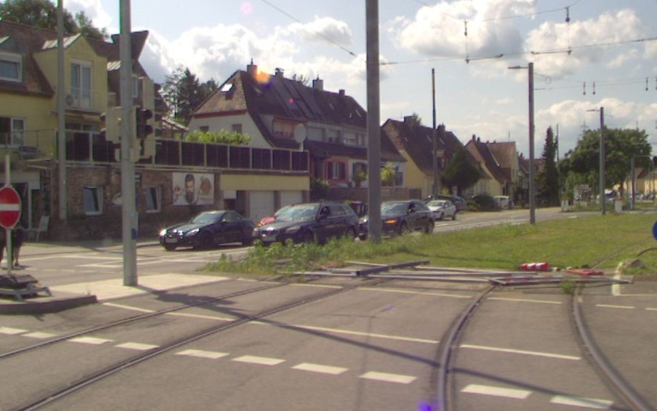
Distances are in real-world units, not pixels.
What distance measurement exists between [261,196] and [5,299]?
31.1 metres

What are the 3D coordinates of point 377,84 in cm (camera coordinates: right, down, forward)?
(153, -363, 2285)

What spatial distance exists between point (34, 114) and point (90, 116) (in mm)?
3049

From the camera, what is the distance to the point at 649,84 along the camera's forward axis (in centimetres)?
3757

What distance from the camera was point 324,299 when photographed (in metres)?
11.7

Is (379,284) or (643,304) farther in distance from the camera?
(379,284)

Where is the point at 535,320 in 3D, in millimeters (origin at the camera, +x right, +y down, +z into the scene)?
(2676, 1425, 9495)

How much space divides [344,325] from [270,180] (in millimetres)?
32650

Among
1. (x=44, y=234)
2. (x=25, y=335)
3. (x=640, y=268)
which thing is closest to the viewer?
(x=25, y=335)

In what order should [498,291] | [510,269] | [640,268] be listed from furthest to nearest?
[510,269], [640,268], [498,291]

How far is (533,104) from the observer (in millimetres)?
40347

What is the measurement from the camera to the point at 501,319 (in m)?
9.68

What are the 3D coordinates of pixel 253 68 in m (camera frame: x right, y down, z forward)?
(-5.88, -10.31, 57.36)

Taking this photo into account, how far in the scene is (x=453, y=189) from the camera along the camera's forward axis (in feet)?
262

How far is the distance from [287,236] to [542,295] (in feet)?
36.7

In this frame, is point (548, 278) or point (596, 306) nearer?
point (596, 306)

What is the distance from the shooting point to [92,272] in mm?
16285

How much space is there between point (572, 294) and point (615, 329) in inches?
135

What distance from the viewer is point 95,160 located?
31.0 metres

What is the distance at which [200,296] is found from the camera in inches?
472

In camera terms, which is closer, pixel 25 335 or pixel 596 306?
pixel 25 335

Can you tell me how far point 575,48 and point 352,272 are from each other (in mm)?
9560

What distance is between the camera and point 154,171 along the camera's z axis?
33742 mm
